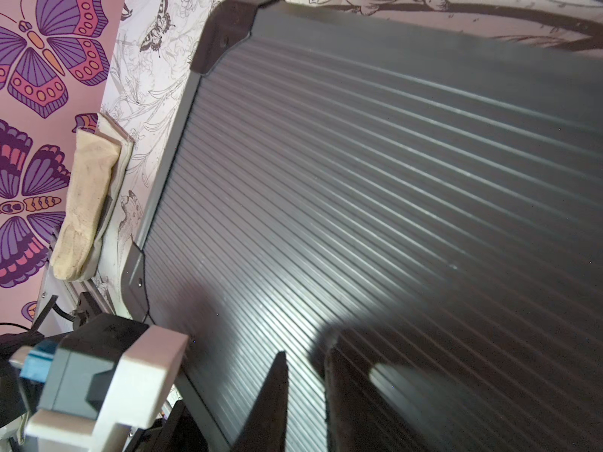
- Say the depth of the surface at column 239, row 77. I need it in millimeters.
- 133mm
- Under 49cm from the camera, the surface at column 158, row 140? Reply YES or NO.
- YES
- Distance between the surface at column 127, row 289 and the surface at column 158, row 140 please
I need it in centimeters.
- 24.7cm
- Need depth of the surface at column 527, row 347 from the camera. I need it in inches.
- 2.7in
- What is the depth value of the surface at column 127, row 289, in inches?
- 7.1in
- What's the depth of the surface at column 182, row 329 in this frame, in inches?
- 5.8in
